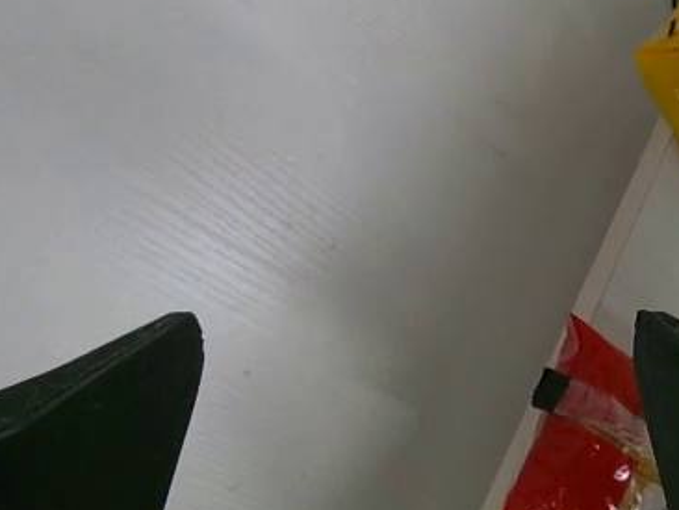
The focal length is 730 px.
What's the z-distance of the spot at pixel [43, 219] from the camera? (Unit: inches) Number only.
11.1
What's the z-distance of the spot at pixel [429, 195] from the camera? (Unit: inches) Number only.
14.3
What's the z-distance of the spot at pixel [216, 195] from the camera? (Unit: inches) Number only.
12.3
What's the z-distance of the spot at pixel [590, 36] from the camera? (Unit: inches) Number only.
17.1
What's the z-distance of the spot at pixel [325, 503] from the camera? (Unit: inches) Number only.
12.6
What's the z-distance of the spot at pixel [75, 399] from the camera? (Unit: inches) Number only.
4.2
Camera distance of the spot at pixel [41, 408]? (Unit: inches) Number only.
3.9
